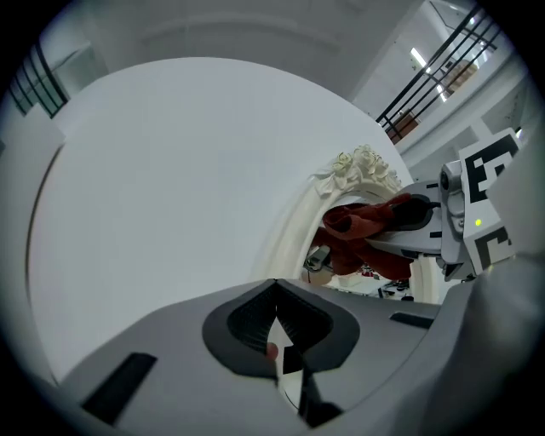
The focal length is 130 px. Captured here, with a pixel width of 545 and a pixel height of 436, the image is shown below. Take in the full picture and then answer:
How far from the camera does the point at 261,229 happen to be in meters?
0.152

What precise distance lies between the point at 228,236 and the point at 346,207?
0.152 meters

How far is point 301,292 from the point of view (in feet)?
0.262

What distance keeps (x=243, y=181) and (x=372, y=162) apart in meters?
0.242

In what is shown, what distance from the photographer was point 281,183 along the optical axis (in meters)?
0.181

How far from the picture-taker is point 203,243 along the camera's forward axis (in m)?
0.133

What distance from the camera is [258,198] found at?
0.166 m

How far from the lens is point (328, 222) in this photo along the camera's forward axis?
14.7 cm

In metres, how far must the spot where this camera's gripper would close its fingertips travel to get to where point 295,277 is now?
0.030

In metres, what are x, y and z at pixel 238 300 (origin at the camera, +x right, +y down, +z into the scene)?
(-0.020, 0.049, 0.065)

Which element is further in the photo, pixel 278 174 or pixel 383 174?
pixel 383 174

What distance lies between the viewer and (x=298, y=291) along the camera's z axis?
0.269ft

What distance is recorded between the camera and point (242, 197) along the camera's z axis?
0.161 meters

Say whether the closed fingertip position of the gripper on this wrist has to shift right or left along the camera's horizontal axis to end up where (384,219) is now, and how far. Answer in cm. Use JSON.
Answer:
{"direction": "right", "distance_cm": 10.8}

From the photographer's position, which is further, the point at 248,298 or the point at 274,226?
the point at 274,226

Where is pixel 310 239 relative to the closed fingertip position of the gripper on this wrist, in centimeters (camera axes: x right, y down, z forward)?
(3.6, -2.5, 4.1)

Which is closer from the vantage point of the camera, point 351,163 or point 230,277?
point 230,277

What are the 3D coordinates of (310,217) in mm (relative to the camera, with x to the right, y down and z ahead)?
(46, 2, 158)

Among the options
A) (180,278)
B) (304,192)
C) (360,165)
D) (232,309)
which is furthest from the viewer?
(360,165)

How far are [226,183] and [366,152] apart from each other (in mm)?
261

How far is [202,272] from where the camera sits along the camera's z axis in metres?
0.123

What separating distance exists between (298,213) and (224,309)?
0.420 ft

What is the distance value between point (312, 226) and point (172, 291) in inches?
7.19

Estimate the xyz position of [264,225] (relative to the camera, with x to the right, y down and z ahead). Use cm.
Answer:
(-1.2, 1.1, 15.5)

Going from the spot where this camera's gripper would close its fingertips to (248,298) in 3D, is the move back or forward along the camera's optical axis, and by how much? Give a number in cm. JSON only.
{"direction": "back", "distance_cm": 4.2}

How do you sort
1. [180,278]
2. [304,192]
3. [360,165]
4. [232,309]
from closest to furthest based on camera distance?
1. [232,309]
2. [180,278]
3. [304,192]
4. [360,165]

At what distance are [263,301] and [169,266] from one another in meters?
0.116
